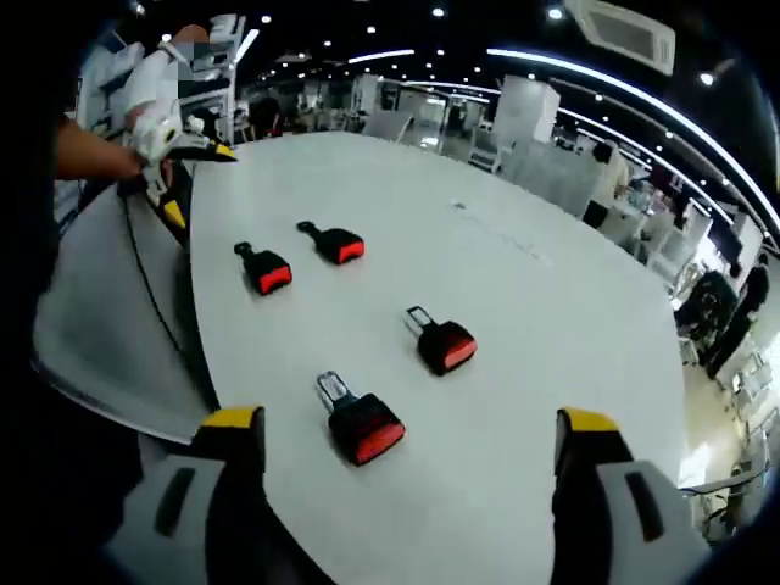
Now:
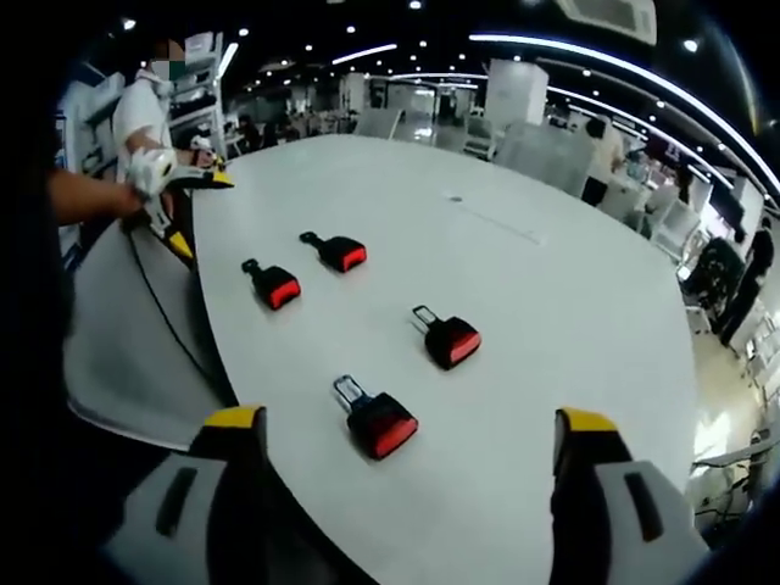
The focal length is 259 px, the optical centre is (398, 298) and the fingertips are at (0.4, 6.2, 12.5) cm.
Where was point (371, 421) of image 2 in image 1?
[354, 423]
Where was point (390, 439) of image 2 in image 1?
[374, 444]
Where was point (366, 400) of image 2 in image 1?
[350, 400]
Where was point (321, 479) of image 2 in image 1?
[296, 482]
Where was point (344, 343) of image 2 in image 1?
[334, 335]
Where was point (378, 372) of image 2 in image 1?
[366, 371]
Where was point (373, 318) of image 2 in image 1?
[365, 315]
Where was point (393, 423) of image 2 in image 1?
[378, 427]
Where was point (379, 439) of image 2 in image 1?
[361, 443]
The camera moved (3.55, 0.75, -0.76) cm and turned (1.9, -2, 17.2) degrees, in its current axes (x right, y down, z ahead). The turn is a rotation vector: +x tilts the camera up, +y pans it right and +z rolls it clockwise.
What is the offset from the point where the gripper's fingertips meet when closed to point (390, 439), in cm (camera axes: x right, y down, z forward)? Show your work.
Match in image 1: (374, 444)
Lens distortion: too large to triangulate
Estimated depth ≈ 19.4 cm
Right of the camera ≈ -0.6 cm
Down from the camera ≈ 11.8 cm
Offset = (right, down, depth) - fingertips = (-0.6, 11.8, 19.4) - (0.4, 6.2, 12.5) = (-1.0, 5.6, 6.9) cm
Is that point where the fingertips would close? no
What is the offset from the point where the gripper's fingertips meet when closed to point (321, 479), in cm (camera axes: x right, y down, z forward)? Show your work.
Match in image 1: (296, 482)
Lens distortion: too large to triangulate
Estimated depth ≈ 17.8 cm
Right of the camera ≈ -6.7 cm
Down from the camera ≈ 15.8 cm
Offset = (right, down, depth) - fingertips = (-6.7, 15.8, 17.8) - (0.4, 6.2, 12.5) = (-7.1, 9.6, 5.3) cm
Is that point where the fingertips would close? no
